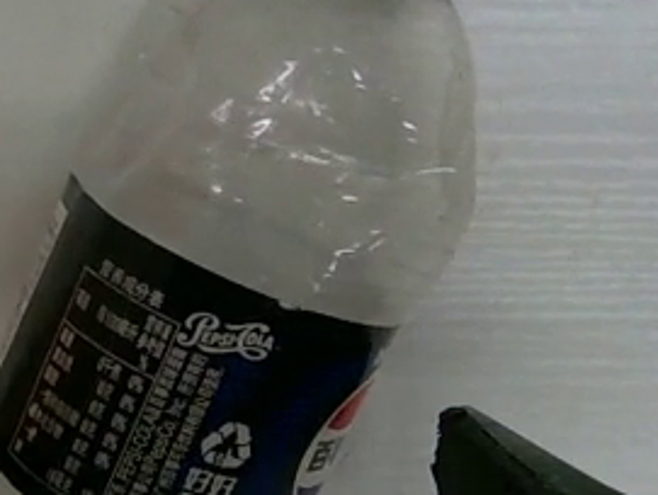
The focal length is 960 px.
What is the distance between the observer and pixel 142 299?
125 millimetres

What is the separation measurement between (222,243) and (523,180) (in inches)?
2.95

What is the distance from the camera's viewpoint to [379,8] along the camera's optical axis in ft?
0.433

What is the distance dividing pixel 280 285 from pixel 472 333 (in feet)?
0.226

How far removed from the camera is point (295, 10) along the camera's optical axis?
0.418 ft

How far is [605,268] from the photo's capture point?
183 mm

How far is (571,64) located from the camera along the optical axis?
17.6 cm

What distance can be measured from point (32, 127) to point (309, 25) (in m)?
0.071

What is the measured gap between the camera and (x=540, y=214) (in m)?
0.181

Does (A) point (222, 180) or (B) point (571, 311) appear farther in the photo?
(B) point (571, 311)

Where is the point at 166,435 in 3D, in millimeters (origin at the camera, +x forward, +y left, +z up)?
(127, 22, -25)

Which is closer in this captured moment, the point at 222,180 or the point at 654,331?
the point at 222,180

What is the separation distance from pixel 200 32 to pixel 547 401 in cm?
10.1

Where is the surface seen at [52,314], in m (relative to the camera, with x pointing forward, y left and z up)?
(0.132, 0.039, -0.009)

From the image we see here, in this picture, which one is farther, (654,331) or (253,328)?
(654,331)

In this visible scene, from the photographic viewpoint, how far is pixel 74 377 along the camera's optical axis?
12.8 centimetres

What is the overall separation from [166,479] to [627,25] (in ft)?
0.365

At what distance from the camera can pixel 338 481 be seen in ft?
0.621

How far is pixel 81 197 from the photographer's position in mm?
135

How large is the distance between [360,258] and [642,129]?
7.3 centimetres

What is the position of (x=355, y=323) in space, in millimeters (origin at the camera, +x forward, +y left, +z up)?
(132, -3, -10)
